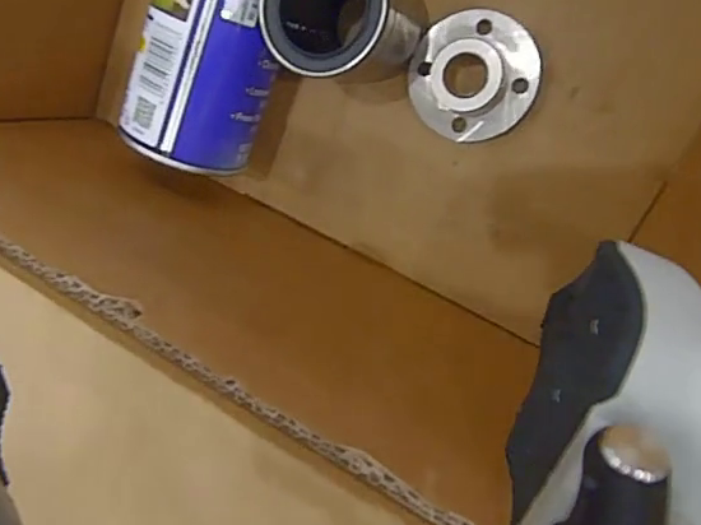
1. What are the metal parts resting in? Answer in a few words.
A brown cardboard box
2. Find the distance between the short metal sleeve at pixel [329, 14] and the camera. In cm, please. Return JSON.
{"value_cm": 25.6}
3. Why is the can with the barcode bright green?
The can with the barcode is actually mostly blue, with a white label section.
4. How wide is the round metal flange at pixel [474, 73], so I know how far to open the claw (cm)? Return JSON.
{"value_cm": 5.8}
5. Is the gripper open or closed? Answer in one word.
Open
